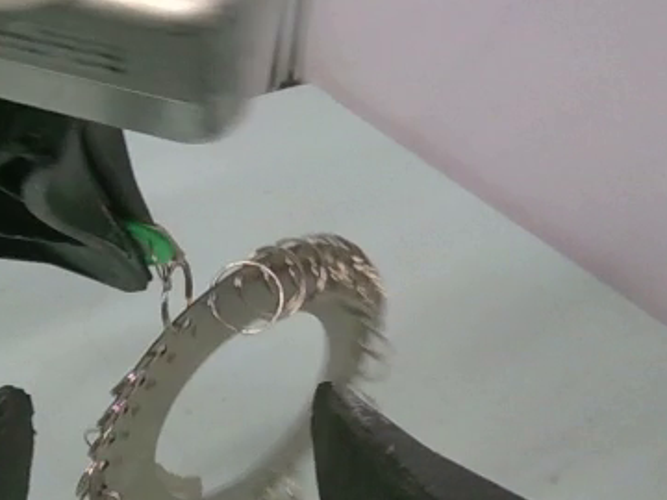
From the viewpoint of this photo, pixel (571, 54) is 27 in away.
Pixel (649, 460) is more remote from the camera than pixel (37, 10) by 19 in.
Pixel (45, 462) is at a depth of 18 in.
Checking pixel (453, 247) against pixel (308, 104), the farther from the camera turns out to be pixel (308, 104).
Looking through the camera, pixel (625, 315) is about 27 in away.
Going straight from pixel (453, 247) to pixel (45, 462) covers 16 in.
The estimated distance from pixel (37, 10) to pixel (308, 104) is 33 in.
